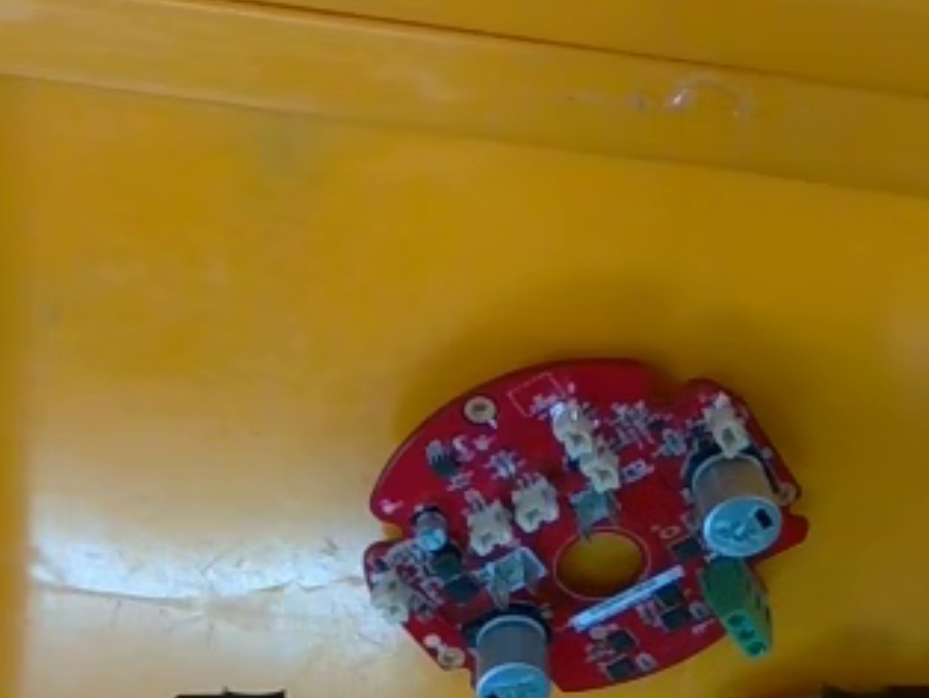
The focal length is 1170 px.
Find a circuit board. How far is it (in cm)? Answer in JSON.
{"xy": [480, 507], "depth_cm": 24.3}
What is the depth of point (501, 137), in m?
0.168
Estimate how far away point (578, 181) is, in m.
0.234
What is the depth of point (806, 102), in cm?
16.5
